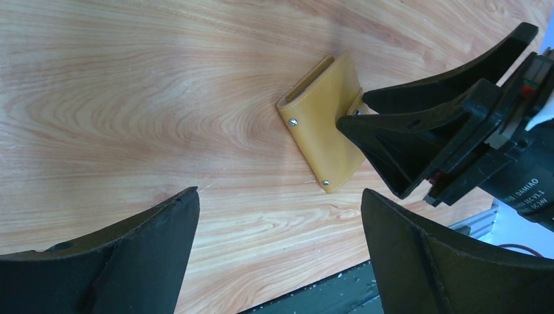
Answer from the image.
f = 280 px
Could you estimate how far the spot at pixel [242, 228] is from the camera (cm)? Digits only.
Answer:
22.9
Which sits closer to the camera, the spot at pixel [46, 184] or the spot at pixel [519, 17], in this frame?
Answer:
spot at pixel [46, 184]
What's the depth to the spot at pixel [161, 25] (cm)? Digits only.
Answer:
15.7
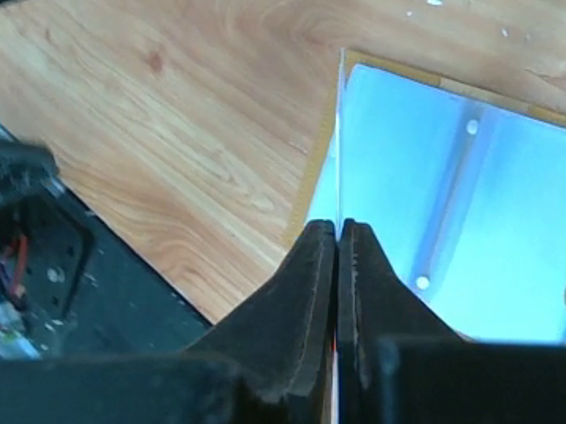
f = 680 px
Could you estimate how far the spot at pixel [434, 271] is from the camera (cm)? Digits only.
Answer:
29.1
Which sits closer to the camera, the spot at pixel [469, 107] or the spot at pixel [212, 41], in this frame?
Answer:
spot at pixel [469, 107]
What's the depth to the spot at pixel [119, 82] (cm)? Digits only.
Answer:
45.3
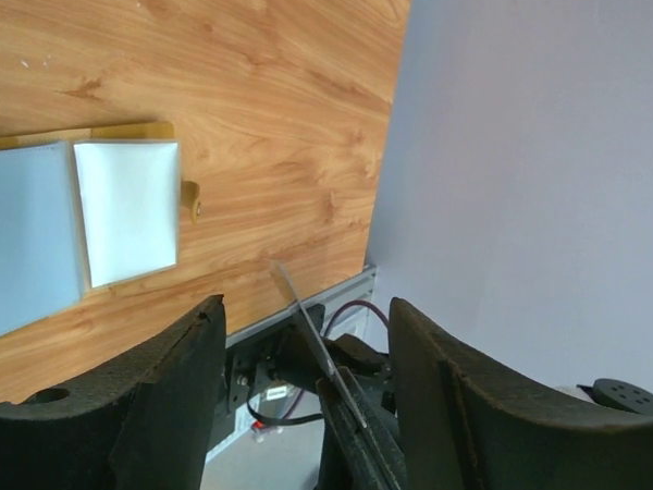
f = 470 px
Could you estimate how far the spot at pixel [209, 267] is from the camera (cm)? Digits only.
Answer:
39.9
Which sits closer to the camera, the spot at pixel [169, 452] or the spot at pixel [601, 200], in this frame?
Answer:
spot at pixel [169, 452]
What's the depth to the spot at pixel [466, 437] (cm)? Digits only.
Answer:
7.6
